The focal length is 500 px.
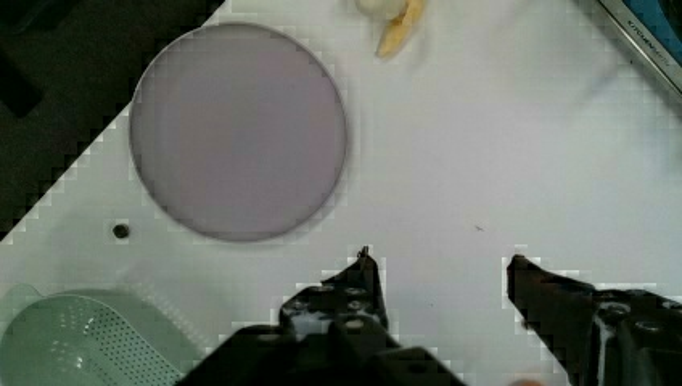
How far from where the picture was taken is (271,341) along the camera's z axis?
4.04 inches

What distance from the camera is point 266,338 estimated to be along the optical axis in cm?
10.4

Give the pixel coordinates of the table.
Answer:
[515, 151]

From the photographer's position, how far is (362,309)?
12.1 centimetres

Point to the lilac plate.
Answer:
(238, 131)

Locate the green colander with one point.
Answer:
[79,341]

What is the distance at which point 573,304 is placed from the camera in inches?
5.45

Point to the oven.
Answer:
[649,31]

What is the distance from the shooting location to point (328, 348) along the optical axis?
0.104 meters

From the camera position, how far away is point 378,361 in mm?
87

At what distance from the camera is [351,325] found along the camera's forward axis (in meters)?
0.109

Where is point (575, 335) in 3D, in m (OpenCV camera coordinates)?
(0.062, 0.041, 0.138)

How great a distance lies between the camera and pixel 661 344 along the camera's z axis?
0.341ft

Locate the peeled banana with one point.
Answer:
(393, 23)
